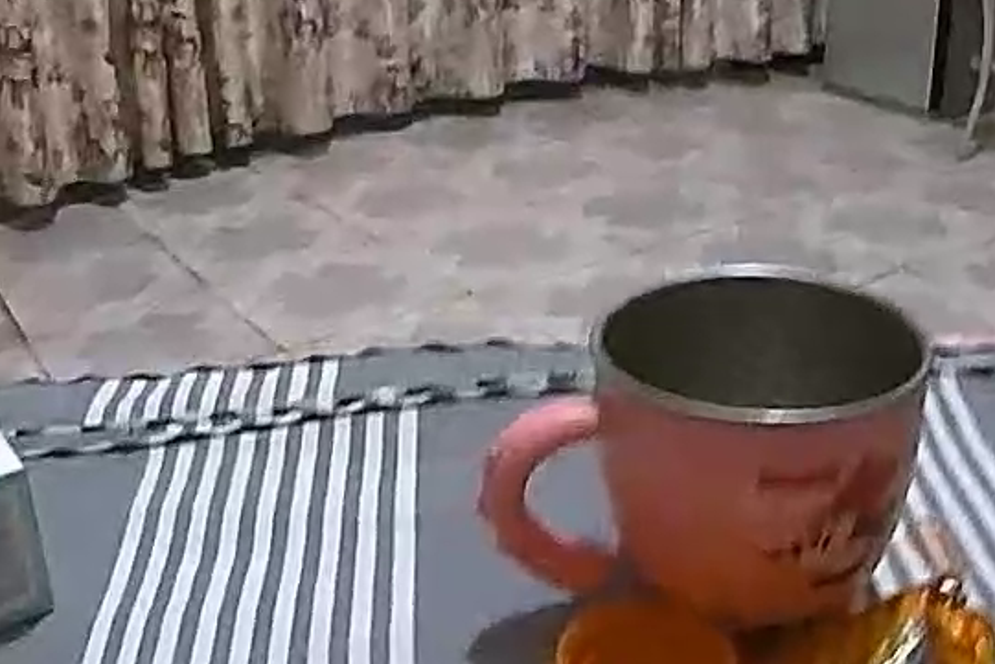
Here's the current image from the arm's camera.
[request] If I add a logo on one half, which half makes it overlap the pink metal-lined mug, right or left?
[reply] right
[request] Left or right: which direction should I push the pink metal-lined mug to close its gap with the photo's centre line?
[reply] left
